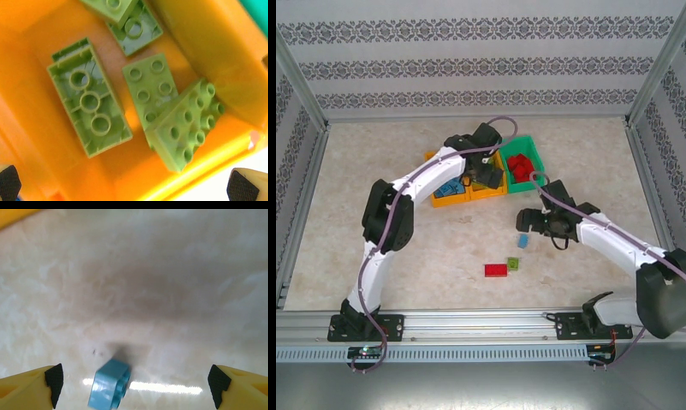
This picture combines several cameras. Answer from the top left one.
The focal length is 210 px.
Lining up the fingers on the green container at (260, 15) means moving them 5.8 cm right and 6.4 cm up.
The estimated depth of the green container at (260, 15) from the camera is 8.9 cm.
